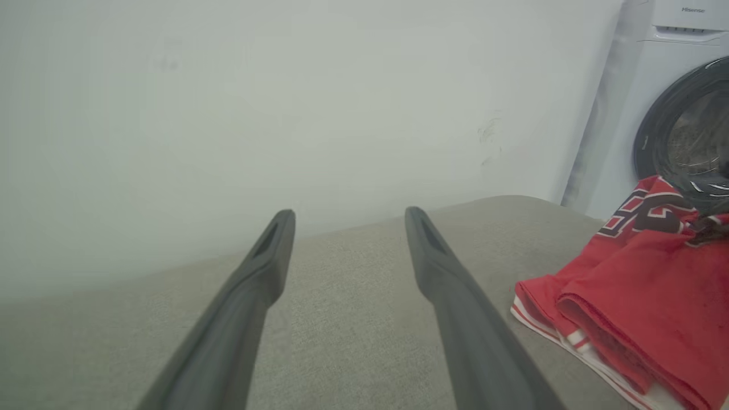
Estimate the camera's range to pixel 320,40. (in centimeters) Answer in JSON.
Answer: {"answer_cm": 50.5}
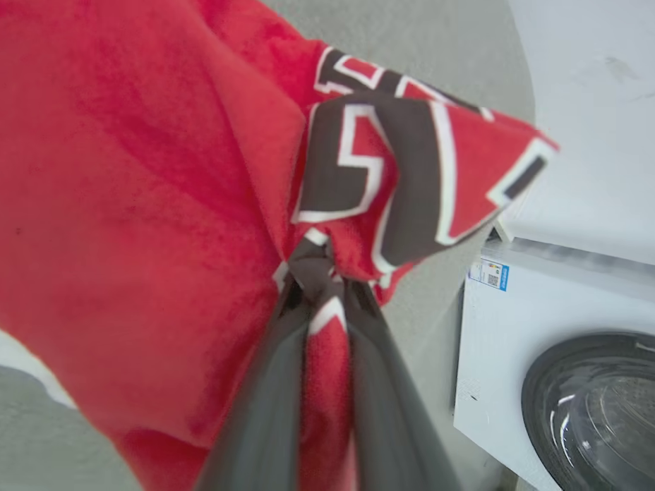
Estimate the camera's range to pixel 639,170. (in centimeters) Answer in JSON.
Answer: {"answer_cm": 59.5}
